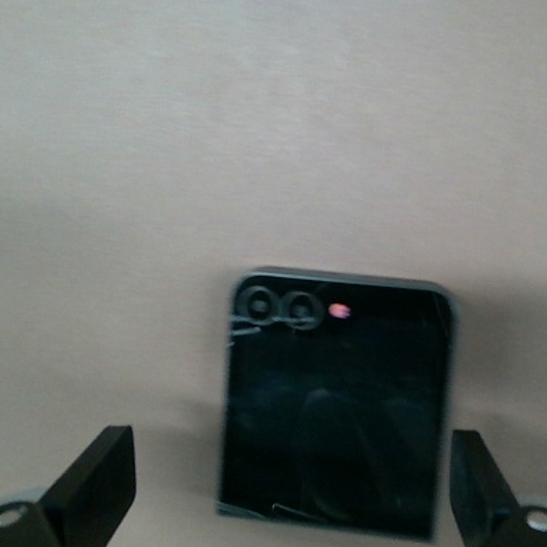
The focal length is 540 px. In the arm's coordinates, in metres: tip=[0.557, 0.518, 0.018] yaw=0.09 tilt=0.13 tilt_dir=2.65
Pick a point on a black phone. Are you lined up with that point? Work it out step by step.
Black phone: pixel (340, 357)
Going straight down, the gripper lands at: (302, 431)
Error right in the image ≈ 0.012 m
Error up in the image ≈ 0.025 m
Image right, in the arm's axes = (cos(yaw), sin(yaw)) = (cos(0.09), sin(0.09)) = (0.996, 0.090)
Image up, in the arm's axes = (-sin(yaw), cos(yaw)) = (-0.090, 0.996)
Move = error right × image right + error up × image up = 0.012 × (0.996, 0.090) + 0.025 × (-0.090, 0.996) = (0.010, 0.026) m
New position = tip + move = (0.557, 0.518) + (0.010, 0.026) = (0.567, 0.544) m
Distance to move = √(0.010² + 0.026²) = 0.028 m
Lined up (within 0.02 m)? 0.028 ≥ 0.02, so no
